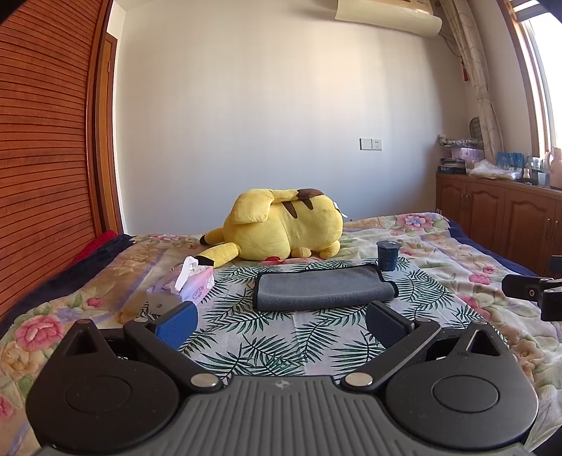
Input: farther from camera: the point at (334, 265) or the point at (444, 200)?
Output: The point at (444, 200)
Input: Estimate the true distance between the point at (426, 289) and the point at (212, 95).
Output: Approx. 172 centimetres
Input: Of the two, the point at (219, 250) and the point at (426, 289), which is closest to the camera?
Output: The point at (426, 289)
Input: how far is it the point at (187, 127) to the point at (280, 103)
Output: Approx. 66 centimetres
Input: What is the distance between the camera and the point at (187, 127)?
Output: Approx. 160 centimetres
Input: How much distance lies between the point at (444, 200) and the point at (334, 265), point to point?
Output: Approx. 154 centimetres
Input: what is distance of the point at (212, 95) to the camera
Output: Approx. 155 centimetres
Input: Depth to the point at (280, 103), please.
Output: Approx. 160 centimetres
